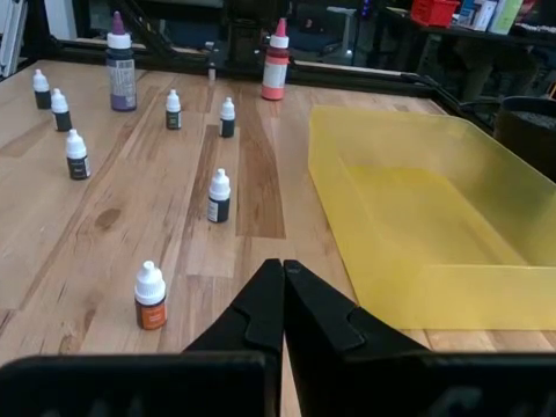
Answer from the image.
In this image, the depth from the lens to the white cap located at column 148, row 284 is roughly 22.5 centimetres.
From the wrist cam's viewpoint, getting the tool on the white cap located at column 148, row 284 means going down.
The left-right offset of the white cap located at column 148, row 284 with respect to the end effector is 6.7 centimetres to the left.
